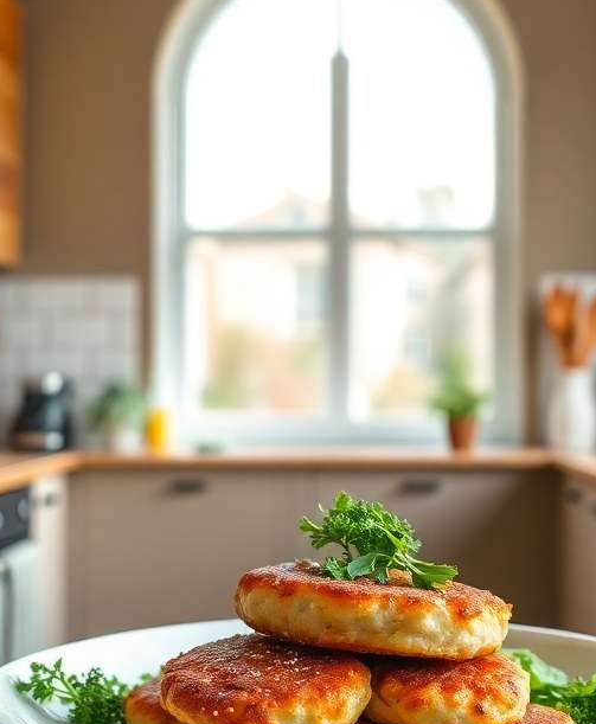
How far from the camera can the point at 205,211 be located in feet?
14.7

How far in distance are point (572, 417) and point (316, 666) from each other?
11.3 feet

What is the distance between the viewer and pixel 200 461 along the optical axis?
3.75 m

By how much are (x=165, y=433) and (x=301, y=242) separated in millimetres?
873

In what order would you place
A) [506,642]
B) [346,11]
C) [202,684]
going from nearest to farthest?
1. [202,684]
2. [506,642]
3. [346,11]

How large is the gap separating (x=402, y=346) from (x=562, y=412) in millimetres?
683

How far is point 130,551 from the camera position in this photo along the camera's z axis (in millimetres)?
3834

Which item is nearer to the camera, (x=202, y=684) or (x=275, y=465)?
(x=202, y=684)

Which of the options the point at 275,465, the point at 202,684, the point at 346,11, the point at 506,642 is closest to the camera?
the point at 202,684

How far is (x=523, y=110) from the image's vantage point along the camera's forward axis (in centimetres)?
422

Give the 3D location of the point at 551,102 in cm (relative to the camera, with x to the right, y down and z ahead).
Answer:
(89, -91, 421)

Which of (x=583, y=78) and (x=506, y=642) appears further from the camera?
(x=583, y=78)

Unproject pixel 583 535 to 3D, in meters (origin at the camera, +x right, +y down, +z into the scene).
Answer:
(0.80, 0.48, 3.35)

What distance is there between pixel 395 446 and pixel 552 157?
1.16 m

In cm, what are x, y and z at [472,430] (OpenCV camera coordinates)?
(57, 23, 395)

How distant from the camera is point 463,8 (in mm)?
4373

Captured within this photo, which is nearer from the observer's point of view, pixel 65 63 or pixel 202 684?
pixel 202 684

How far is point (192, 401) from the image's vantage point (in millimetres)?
4445

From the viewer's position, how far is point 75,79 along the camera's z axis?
4.36 m

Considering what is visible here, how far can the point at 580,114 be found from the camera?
13.8 ft

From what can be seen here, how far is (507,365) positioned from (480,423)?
0.23m

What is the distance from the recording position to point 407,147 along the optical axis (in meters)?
4.40

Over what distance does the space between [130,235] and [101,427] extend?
70 cm
